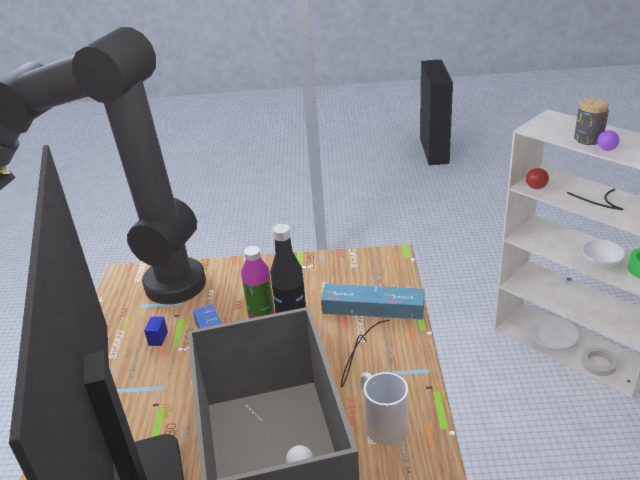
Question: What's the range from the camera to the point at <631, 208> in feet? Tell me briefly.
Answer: The camera is 6.6 feet from the point at <631, 208>.

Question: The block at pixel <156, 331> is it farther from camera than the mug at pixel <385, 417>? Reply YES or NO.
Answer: YES

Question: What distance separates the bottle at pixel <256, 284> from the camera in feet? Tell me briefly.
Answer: 4.2 feet.

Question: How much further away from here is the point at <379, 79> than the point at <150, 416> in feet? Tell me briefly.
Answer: 11.1 feet farther.

